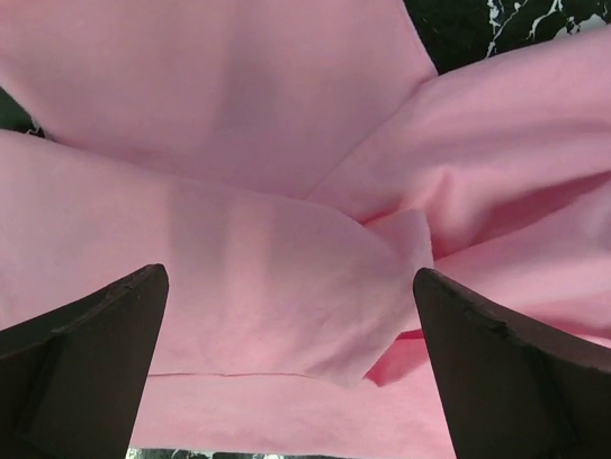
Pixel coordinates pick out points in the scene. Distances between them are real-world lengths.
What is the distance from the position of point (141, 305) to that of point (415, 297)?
92 mm

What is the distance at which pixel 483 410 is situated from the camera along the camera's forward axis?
0.099 m

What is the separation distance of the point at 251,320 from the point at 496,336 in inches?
4.93

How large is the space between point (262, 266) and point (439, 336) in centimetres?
8.7

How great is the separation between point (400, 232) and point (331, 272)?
0.108 ft

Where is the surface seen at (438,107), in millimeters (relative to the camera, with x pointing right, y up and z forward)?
(57, 52, 187)

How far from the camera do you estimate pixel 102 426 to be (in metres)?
0.101

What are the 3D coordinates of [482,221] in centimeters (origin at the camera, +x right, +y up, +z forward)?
(8.0, 0.4, 20.0)

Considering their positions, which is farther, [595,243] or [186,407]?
[186,407]

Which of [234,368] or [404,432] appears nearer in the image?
[234,368]

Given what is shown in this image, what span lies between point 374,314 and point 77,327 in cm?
12.0

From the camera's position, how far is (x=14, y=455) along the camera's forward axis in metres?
0.071

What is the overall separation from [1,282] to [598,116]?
29.2 cm

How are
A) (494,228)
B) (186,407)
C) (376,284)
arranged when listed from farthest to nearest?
(186,407) → (494,228) → (376,284)

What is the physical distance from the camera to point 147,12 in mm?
180

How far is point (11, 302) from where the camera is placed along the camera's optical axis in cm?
21.5

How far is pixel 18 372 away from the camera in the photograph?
0.070m

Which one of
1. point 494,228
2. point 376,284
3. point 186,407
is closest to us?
point 376,284

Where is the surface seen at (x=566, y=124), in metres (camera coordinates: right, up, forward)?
(0.117, 0.047, 0.196)

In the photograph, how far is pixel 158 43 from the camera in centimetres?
18.4

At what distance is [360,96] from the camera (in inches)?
7.69

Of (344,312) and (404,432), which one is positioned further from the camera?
(404,432)

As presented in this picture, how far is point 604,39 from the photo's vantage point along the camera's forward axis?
0.607ft
